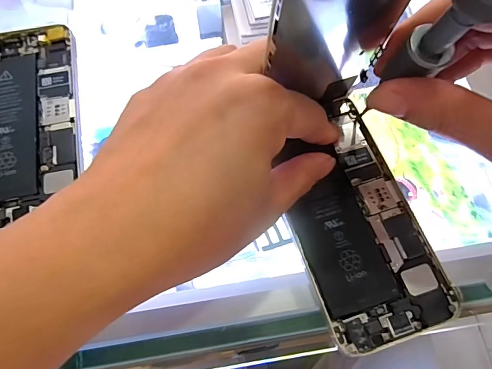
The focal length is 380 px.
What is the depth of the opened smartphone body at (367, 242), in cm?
18.2
